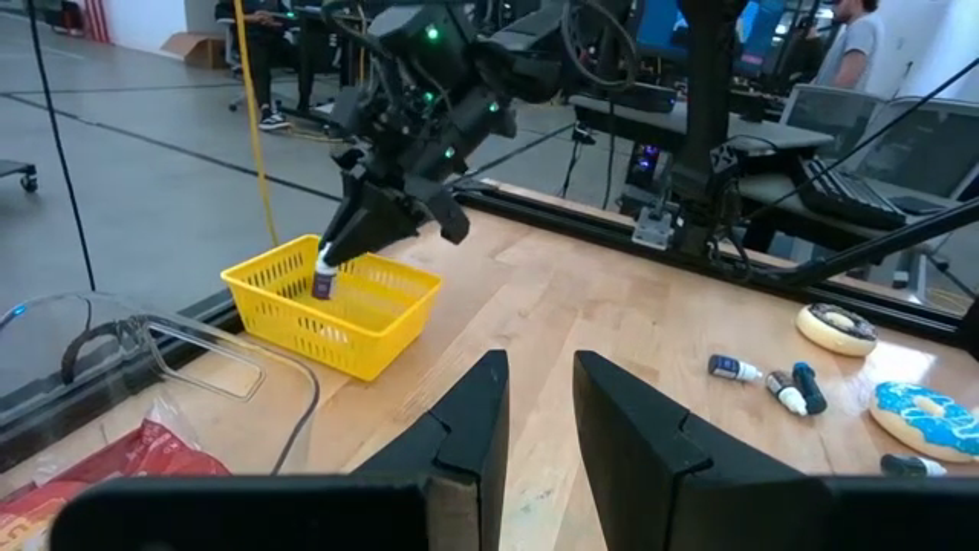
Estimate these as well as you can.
The arm brings its fingertips to the red popcorn packet at pixel (x=150, y=452) by translating the gripper 19.5cm to the left, 12.1cm down and 11.9cm forward.
Relative to the jaws, the side-to-side position of the yellow basket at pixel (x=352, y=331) is 11.4cm to the left.
